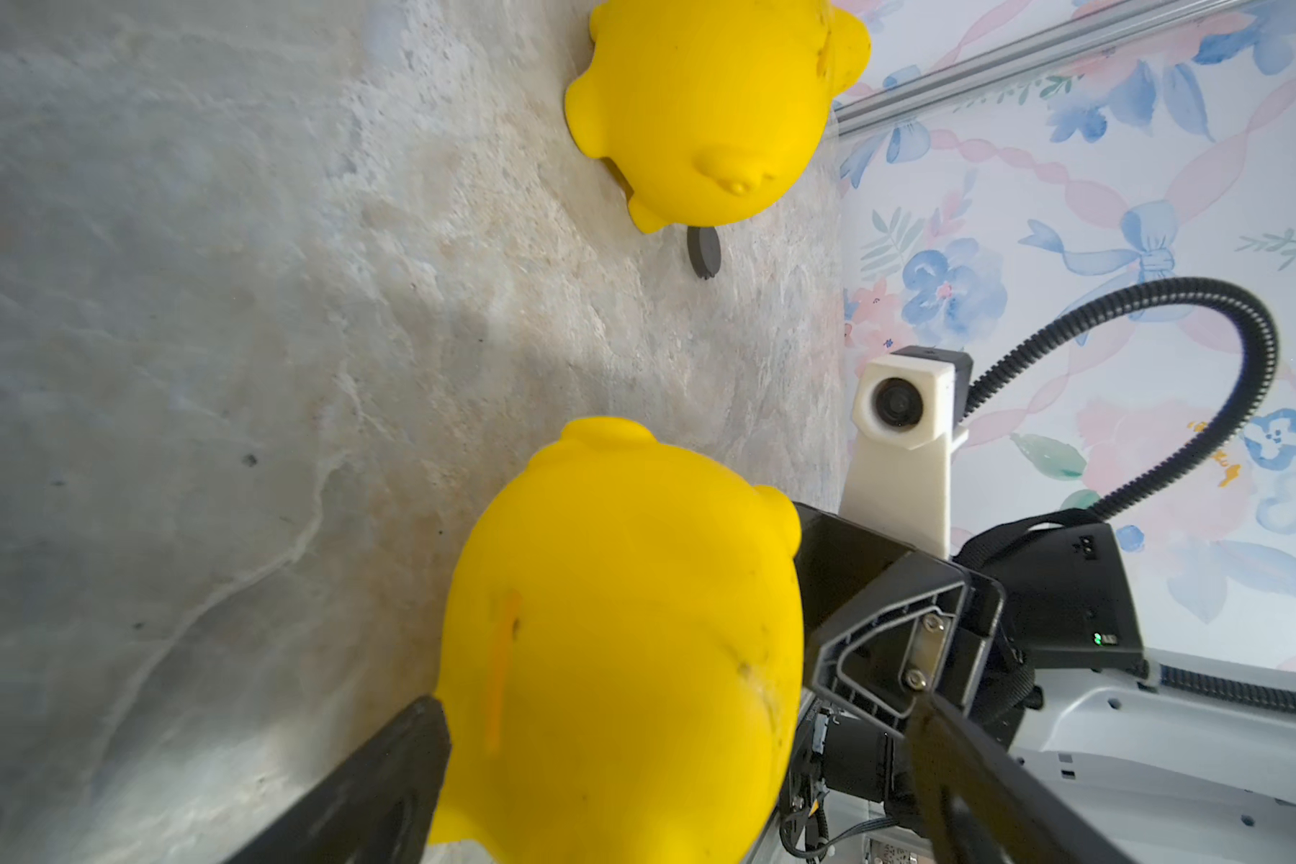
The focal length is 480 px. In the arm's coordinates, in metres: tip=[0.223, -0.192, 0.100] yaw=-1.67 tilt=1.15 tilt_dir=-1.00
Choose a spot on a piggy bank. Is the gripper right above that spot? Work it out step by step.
Piggy bank: at (698, 100)
Where the gripper would land: (415, 651)
Error right in the image ≈ 0.053 m
Error up in the image ≈ 0.175 m
Image right, in the arm's axes = (cos(yaw), sin(yaw)) = (cos(-1.67), sin(-1.67)) = (-0.099, -0.995)
Image up, in the arm's axes = (-sin(yaw), cos(yaw)) = (0.995, -0.099)
Move = error right * image right + error up * image up = 0.053 * (-0.099, -0.995) + 0.175 * (0.995, -0.099) = (0.169, -0.070) m
Target = tip + move = (0.223, -0.192) + (0.169, -0.070) = (0.392, -0.262) m
Length of the move = sqrt(0.169^2 + (-0.070)^2) = 0.183 m
Lined up (within 0.02 m)? 0.183 >= 0.02, so no
